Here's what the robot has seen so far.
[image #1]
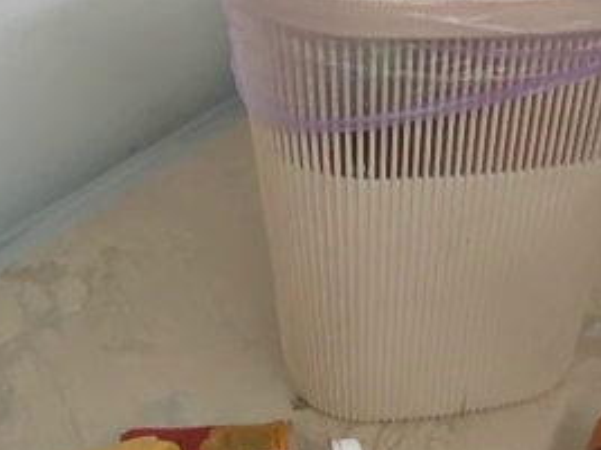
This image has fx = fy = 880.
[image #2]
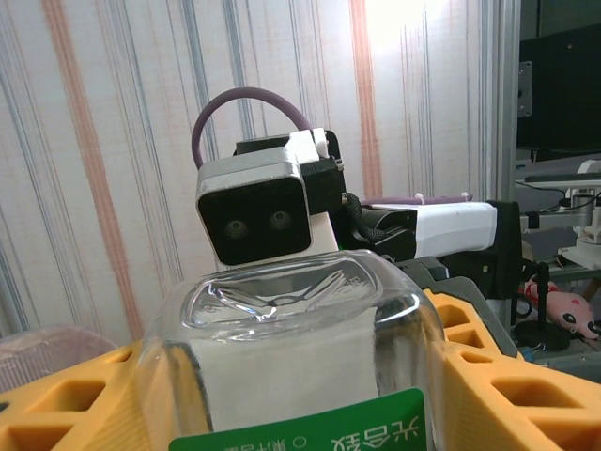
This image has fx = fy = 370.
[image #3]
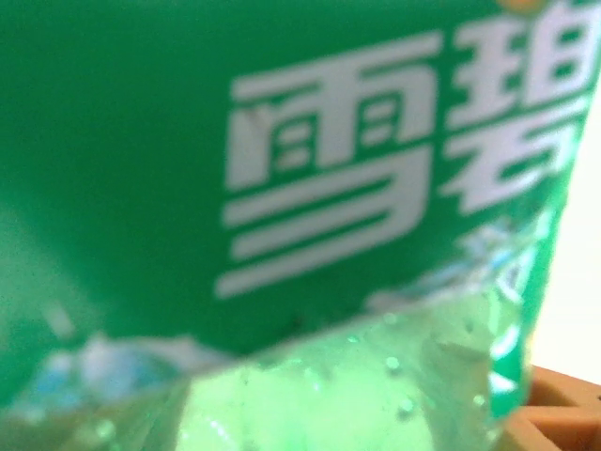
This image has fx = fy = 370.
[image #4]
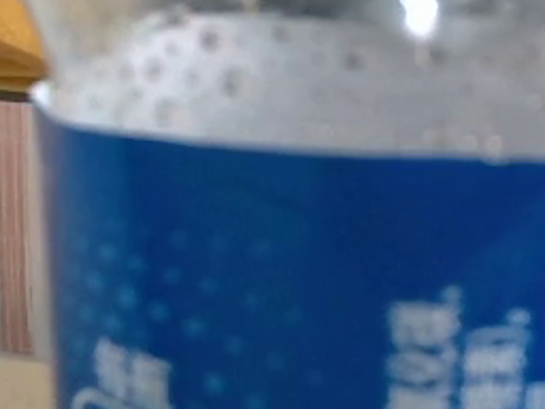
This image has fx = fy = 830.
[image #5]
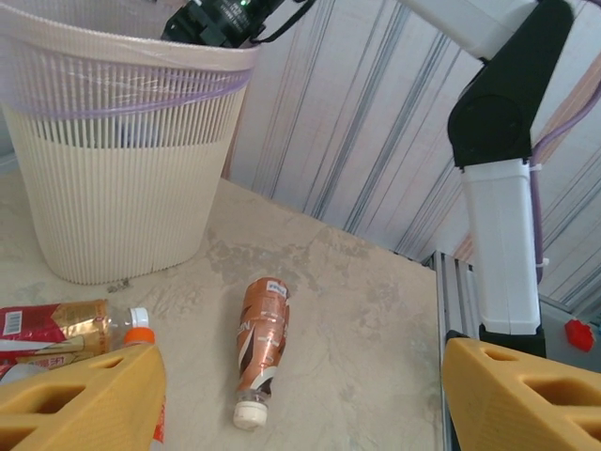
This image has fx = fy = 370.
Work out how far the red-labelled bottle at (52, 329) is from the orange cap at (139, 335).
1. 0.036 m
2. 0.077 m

2

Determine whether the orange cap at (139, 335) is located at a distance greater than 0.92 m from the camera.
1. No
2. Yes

1

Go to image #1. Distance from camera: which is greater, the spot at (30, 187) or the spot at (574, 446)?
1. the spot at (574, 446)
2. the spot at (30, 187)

2

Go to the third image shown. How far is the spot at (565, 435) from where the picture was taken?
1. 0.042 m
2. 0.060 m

2

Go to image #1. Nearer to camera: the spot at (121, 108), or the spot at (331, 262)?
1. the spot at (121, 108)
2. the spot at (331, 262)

2

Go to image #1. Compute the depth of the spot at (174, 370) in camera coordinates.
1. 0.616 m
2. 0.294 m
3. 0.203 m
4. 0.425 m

1

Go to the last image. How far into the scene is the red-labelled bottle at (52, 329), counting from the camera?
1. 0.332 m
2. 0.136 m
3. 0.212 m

1

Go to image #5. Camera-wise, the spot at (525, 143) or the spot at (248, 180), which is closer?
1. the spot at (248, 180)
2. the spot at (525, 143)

2

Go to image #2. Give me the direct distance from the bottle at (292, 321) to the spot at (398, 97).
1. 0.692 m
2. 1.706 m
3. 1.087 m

1

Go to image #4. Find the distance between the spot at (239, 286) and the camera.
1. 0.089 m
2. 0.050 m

2

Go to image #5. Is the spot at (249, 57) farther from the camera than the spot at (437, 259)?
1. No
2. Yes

1

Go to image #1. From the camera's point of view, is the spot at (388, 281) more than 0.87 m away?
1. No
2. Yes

1

